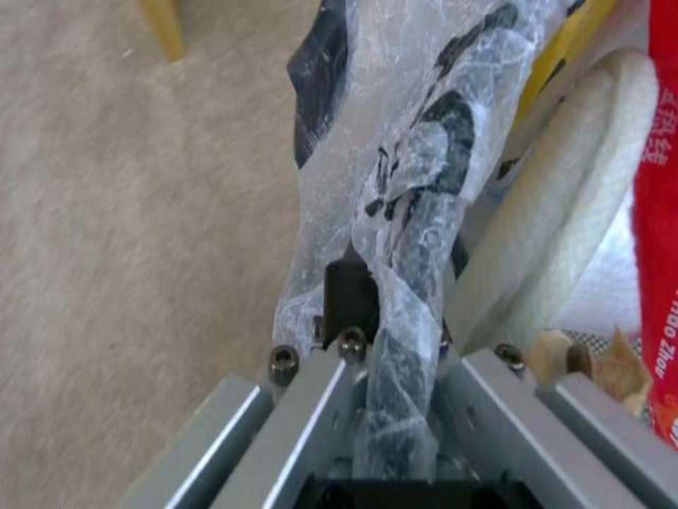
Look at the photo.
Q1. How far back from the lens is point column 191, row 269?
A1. Approx. 43.6 cm.

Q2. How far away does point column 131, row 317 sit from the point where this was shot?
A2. Approx. 42.7 cm.

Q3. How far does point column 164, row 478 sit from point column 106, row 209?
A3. Approx. 48.9 cm.

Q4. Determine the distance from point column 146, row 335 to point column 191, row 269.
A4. Approx. 7.9 cm.

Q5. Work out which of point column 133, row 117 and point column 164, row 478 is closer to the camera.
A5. Point column 164, row 478.

